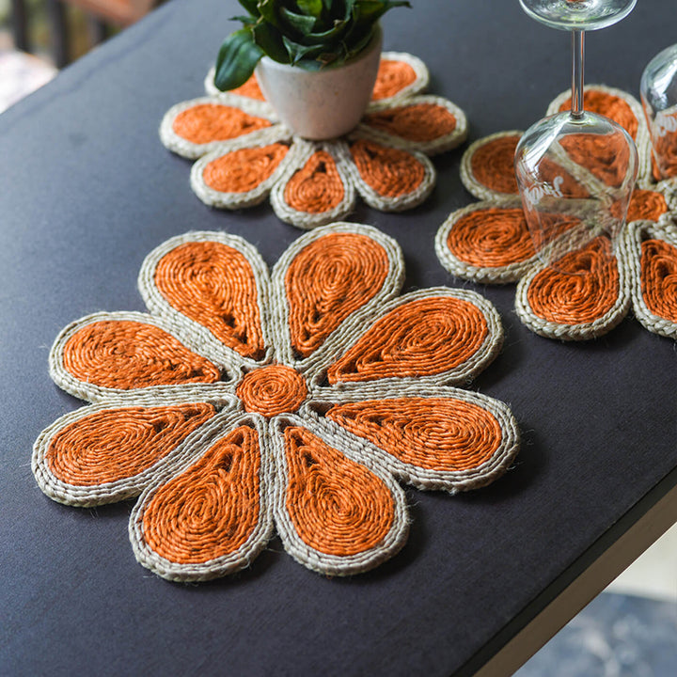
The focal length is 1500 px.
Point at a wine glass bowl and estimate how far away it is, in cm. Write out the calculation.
Pixel: (574, 181)
Opposite edges: (556, 267), (590, 113)
Apparent size = √((590 − 556)² + (267 − 113)²) = 158 px
Actual size ≈ 11.9 cm
Depth = focal length × actual size ÷ apparent size = 1500 × 11.9 ÷ 158 = 113.0 cm
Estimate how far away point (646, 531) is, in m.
1.038
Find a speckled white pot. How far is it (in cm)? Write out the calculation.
Pixel: (322, 92)
Opposite edges: (271, 103), (375, 81)
Apparent size = √((375 − 271)² + (103 − 81)²) = 106 px
Actual size ≈ 8.7 cm
Depth = focal length × actual size ÷ apparent size = 1500 × 8.7 ÷ 106 = 123.1 cm
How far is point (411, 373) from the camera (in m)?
1.084
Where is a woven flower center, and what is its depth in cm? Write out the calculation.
Pixel: (273, 390)
Opposite edges: (237, 393), (307, 387)
Apparent size = √((307 − 237)² + (393 − 387)²) = 70 px
Actual size ≈ 5.1 cm
Depth = focal length × actual size ÷ apparent size = 1500 × 5.1 ÷ 70 = 109.3 cm
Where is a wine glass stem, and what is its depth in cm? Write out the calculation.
Pixel: (577, 71)
Opposite edges: (576, 117), (578, 30)
Apparent size = √((578 − 576)² + (117 − 30)²) = 87 px
Actual size ≈ 6.4 cm
Depth = focal length × actual size ÷ apparent size = 1500 × 6.4 ÷ 87 = 110.3 cm
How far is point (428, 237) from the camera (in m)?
1.186
